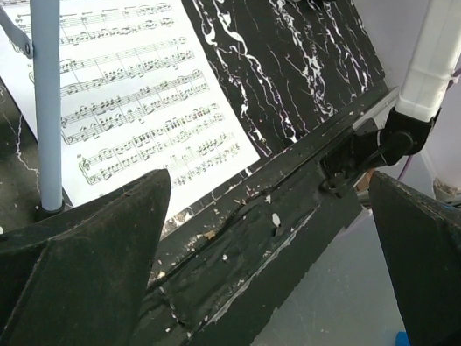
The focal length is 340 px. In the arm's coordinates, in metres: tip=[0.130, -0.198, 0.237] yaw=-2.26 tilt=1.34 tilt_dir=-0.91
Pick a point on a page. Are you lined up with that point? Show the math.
Page: at (146, 107)
Going straight down, the gripper lands at: (95, 226)
Offset right in the picture ≈ 0.026 m
Offset up in the picture ≈ 0.124 m
Picture right, in the arm's axes = (cos(yaw), sin(yaw)) = (cos(-2.26), sin(-2.26)) = (-0.636, -0.772)
Picture up, in the arm's axes = (-sin(yaw), cos(yaw)) = (0.772, -0.636)
Move = offset right × picture right + offset up × picture up = 0.026 × (-0.636, -0.772) + 0.124 × (0.772, -0.636) = (0.079, -0.099) m
Goal = tip + move = (0.130, -0.198) + (0.079, -0.099) = (0.209, -0.297) m
Distance to move = √(0.079² + (-0.099)²) = 0.127 m
Lined up (within 0.02 m)? 0.127 ≥ 0.02, so no
